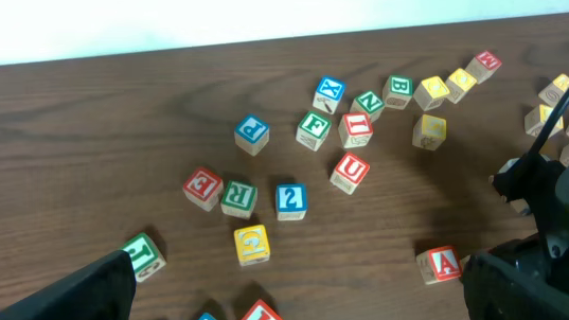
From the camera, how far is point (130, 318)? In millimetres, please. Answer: 325
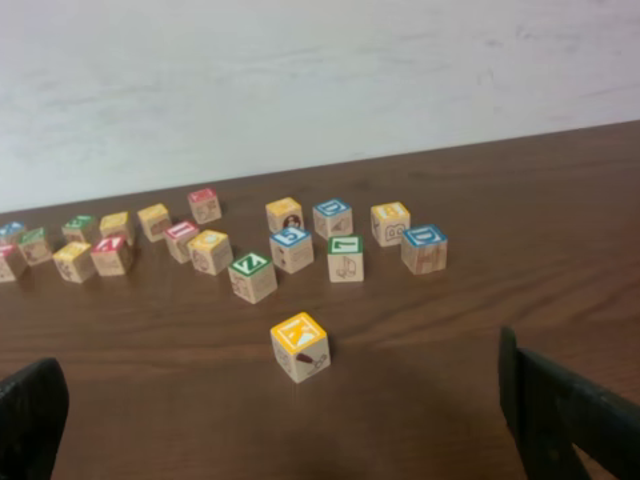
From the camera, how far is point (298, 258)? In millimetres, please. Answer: 406
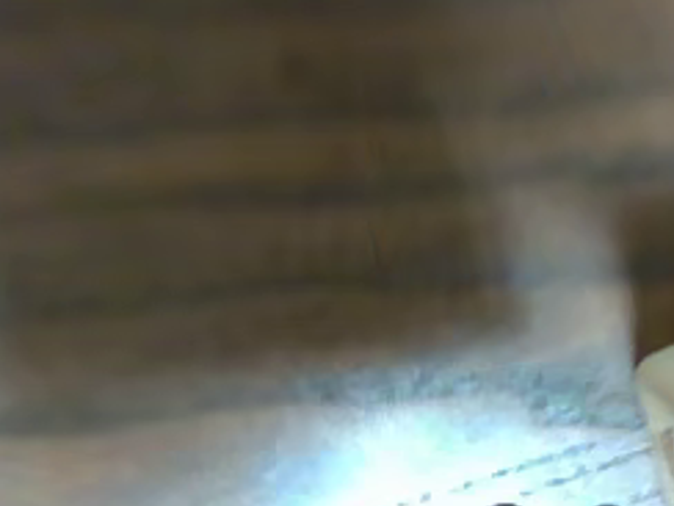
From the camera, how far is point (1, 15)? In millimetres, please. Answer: 111
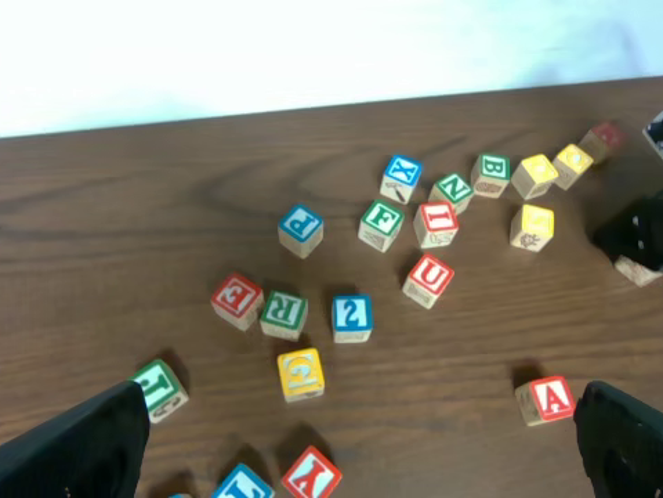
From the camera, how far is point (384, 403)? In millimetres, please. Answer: 352
